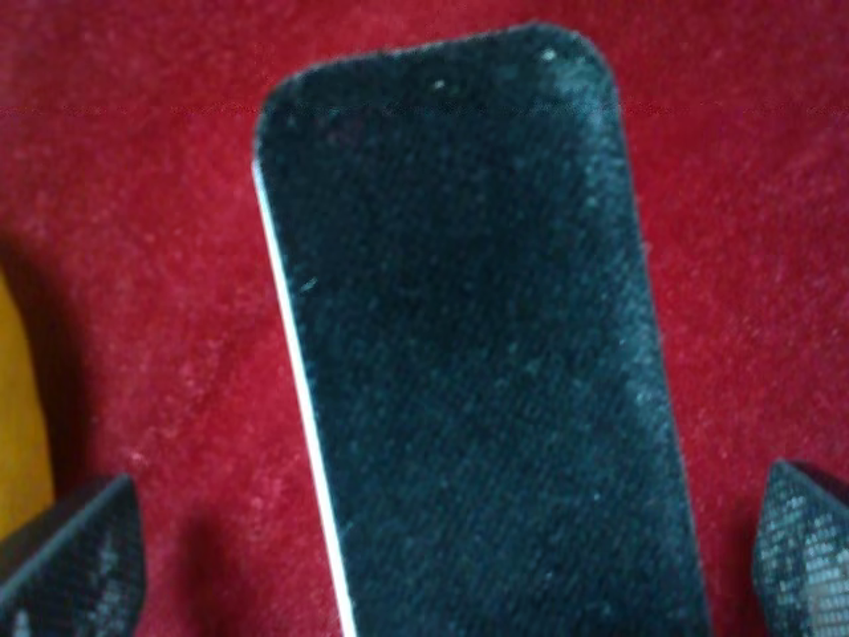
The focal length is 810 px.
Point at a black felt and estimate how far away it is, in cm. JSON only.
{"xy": [446, 182], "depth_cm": 11.9}
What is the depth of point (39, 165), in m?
0.144
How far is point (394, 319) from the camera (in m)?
0.120
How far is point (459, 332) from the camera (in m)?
0.121
